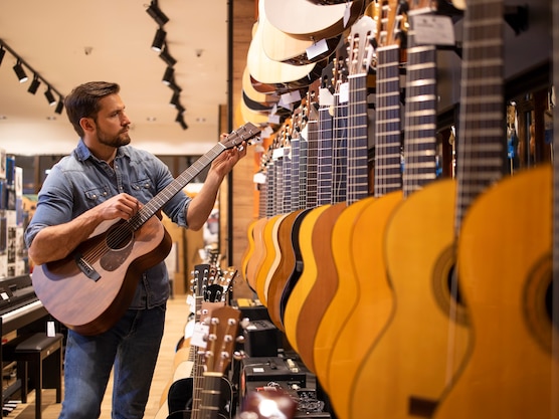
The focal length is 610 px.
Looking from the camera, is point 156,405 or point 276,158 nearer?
point 276,158

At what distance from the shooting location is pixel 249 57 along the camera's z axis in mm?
3282

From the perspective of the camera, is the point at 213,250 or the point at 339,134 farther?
the point at 213,250

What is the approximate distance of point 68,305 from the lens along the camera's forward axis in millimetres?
2391

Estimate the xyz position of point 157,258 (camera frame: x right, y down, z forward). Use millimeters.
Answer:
(-503, 203, 2498)

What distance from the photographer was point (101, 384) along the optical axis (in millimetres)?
2390

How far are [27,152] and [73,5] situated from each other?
26.3 feet

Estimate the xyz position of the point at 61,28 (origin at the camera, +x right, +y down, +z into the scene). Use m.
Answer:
(-2.69, -2.23, 7.46)

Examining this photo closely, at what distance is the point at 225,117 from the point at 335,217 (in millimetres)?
9930

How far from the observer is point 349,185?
162 cm

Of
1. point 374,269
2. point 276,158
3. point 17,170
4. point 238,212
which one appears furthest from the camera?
point 17,170

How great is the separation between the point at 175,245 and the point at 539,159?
37.3 ft

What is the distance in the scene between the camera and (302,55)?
2383 mm

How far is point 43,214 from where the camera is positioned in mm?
2365

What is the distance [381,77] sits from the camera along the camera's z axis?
1.46 metres

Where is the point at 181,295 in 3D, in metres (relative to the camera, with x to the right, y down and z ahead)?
(-2.07, 1.83, 12.82)

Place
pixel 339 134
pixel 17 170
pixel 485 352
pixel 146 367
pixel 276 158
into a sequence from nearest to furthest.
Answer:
pixel 485 352
pixel 339 134
pixel 146 367
pixel 276 158
pixel 17 170

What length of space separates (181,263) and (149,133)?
136 inches

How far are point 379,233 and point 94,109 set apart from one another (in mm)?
1668

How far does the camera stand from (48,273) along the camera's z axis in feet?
8.01

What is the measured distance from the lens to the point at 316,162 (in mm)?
2367

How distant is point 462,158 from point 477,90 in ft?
0.39
